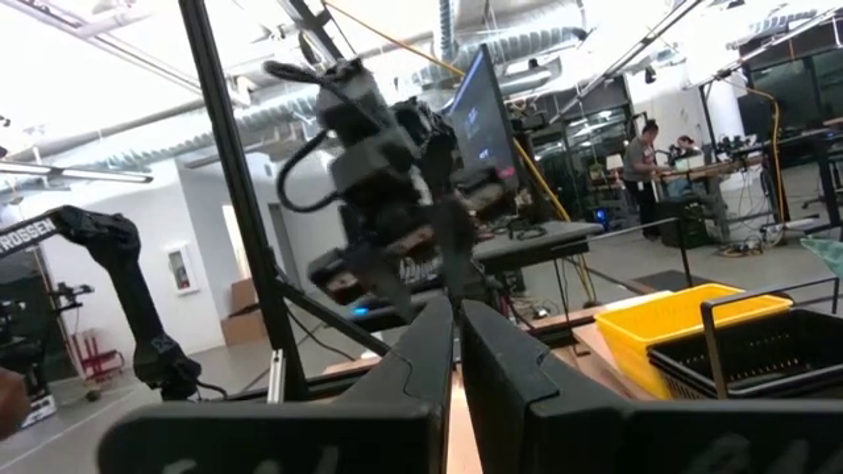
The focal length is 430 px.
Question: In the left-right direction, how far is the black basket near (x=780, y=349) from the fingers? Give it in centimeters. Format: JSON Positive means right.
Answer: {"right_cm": 33.1}

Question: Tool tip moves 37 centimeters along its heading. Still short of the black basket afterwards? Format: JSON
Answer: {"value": false}

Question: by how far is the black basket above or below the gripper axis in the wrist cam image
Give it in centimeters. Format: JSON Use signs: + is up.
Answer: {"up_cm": -18.2}

